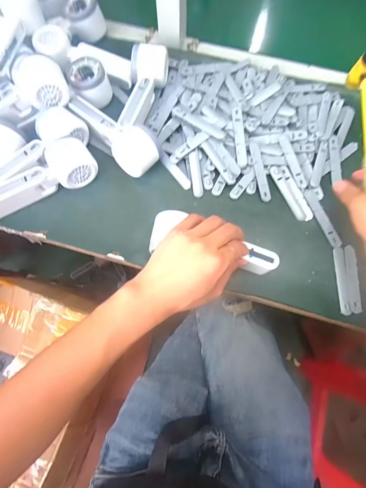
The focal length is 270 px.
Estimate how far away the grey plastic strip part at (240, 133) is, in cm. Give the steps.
Opposite edges: (235, 106), (243, 169)
Actual size ≈ 9.9 cm
Size in pixels = sqrt((243 - 235)^2 + (169 - 106)^2) = 64 px
Depth = focal length * actual size / size in pixels = 270 * 9.9 / 64 = 41.8 cm
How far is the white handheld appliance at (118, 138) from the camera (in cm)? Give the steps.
Opposite edges: (74, 95), (143, 174)
Actual size ≈ 16.1 cm
Size in pixels = sqrt((143 - 74)^2 + (174 - 95)^2) = 105 px
Depth = focal length * actual size / size in pixels = 270 * 16.1 / 105 = 41.4 cm
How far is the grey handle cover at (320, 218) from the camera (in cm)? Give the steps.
Opposite edges: (306, 189), (338, 247)
Actual size ≈ 10.0 cm
Size in pixels = sqrt((338 - 306)^2 + (247 - 189)^2) = 66 px
Depth = focal length * actual size / size in pixels = 270 * 10.0 / 66 = 40.9 cm
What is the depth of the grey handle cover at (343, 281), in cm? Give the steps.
Opposite edges: (337, 247), (346, 315)
Actual size ≈ 9.7 cm
Size in pixels = sqrt((346 - 337)^2 + (315 - 247)^2) = 69 px
Depth = focal length * actual size / size in pixels = 270 * 9.7 / 69 = 38.0 cm
